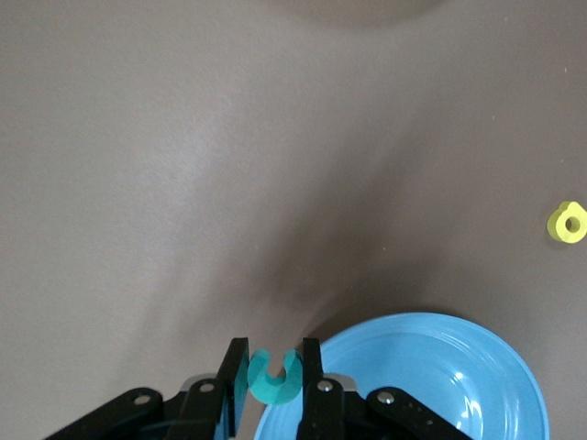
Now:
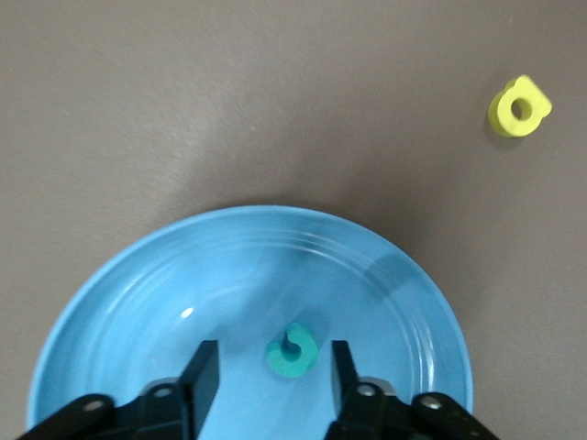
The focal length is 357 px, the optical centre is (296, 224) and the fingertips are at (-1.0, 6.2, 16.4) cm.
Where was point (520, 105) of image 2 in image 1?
[572, 221]
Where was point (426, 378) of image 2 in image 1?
[513, 431]
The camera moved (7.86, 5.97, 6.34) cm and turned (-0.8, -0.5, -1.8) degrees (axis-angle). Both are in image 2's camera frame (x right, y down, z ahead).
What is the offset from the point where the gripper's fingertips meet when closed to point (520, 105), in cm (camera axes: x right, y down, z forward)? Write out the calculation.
Match in image 1: (572, 221)
Lens distortion: small
Corrected for the turn = (572, 221) rotated by (0.8, 0.5, 1.8) degrees = (577, 225)
Shift in y = 225 − 105 = 120 px
Pixels from centre = 225 − 224 = 1 px
Depth = (focal length × move down − pixels from centre × move ahead) / shift = (357 × 5.97 − 1 × 6.34) / 120 = (2131.29 − 6.34) / 120 = 2124.95 / 120 = 17.7 cm
Right of the camera ≈ 11.3 cm
Down from the camera ≈ -6.0 cm
Offset = (right, down, depth) − fingertips = (11.3, -6.0, 17.7) − (-1.0, 6.2, 16.4) = (12.3, -12.2, 1.3) cm
If I closed now, would that point be between the fingertips? no
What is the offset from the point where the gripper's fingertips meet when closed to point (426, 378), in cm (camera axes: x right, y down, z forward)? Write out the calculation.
Match in image 1: (513, 431)
Lens distortion: small
Corrected for the turn = (513, 431) rotated by (0.8, 0.5, 1.8) degrees = (509, 432)
Shift in x = 509 − 426 = 83 px
Pixels from centre = 509 − 296 = 213 px
Depth = (focal length × move right − pixels from centre × move ahead) / shift = (357 × 7.86 − 213 × 6.34) / 83 = (2806.02 − 1350.42) / 83 = 1455.6 / 83 = 17.5 cm
Right of the camera = (x − centre x) × depth / focal length = (426 − 296) × 17.5 / 357 = 6.4 cm
Down from the camera = (y − centre y) × depth / focal length = (378 − 224) × 17.5 / 357 = 7.5 cm
Offset = (right, down, depth) − fingertips = (6.4, 7.5, 17.5) − (-1.0, 6.2, 16.4) = (7.4, 1.3, 1.1) cm
If I closed now, would that point be between the fingertips? no
